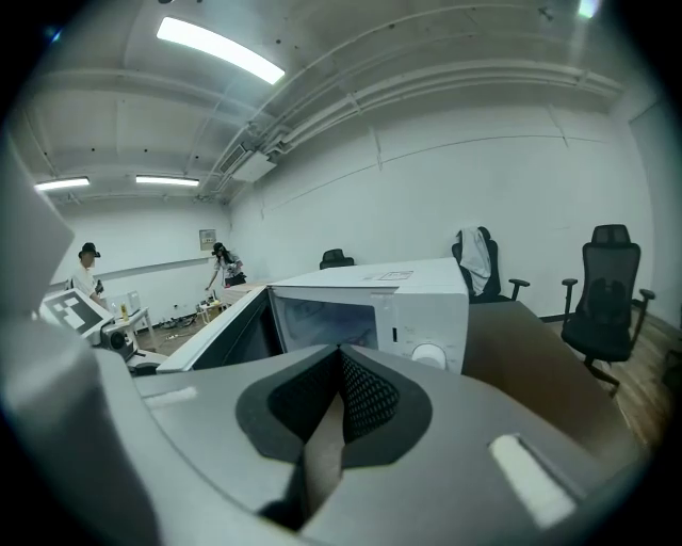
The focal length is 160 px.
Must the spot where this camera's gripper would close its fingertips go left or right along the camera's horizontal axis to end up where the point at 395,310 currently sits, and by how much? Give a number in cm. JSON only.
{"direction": "right", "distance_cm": 7.1}

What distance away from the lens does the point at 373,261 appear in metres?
2.076

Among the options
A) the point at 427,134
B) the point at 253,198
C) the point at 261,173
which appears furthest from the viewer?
the point at 253,198

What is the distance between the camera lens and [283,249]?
2.982m

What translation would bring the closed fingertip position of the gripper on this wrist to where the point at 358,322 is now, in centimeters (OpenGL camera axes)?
(6.7, -14.1, -44.7)

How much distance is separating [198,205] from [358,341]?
5.289m

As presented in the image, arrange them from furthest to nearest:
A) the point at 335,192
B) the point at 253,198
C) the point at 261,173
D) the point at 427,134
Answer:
1. the point at 253,198
2. the point at 261,173
3. the point at 335,192
4. the point at 427,134

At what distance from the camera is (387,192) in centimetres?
186.0

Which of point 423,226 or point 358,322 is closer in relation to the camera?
point 358,322

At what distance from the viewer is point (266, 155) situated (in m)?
2.249

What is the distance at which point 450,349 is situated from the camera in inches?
5.96

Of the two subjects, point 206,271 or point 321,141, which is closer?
point 321,141

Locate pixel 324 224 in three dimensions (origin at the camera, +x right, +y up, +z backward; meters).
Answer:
(-0.262, 0.668, -2.415)

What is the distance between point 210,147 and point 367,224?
128.28 inches

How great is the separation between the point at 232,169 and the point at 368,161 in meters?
2.434

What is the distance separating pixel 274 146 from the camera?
204.5 cm

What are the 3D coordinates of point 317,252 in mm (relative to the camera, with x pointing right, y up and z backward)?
(-394, 254, -2557)

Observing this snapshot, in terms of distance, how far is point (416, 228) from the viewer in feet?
5.711

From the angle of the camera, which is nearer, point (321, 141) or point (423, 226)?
point (423, 226)

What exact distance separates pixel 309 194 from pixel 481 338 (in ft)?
8.961

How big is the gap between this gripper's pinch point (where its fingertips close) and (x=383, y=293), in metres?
0.129

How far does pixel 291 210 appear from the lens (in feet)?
9.054

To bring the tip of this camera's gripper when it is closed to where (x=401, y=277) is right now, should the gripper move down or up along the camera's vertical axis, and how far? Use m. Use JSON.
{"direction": "up", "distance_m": 0.038}

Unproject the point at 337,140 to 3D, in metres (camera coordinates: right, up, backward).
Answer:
(-0.067, 1.970, -2.107)

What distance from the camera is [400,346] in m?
0.187

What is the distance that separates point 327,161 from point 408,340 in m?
2.723

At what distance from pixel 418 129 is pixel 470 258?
5.436 ft
